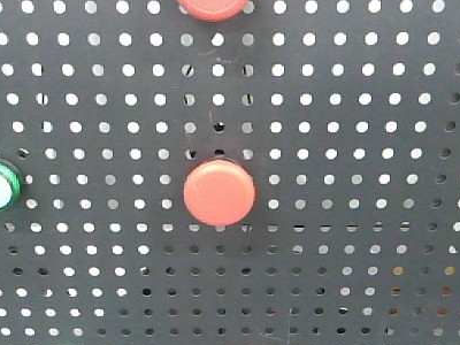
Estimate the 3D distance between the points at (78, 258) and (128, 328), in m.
0.060
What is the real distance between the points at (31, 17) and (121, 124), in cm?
7.0
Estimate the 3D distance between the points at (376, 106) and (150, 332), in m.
0.203
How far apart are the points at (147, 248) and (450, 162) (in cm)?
18.5
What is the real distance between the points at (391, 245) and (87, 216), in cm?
18.4
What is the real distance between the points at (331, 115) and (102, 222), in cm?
14.7
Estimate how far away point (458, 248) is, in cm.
34.9
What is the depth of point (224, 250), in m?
0.348
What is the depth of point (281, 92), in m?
0.303
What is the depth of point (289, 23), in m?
0.289
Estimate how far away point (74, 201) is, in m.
0.332
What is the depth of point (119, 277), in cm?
35.5
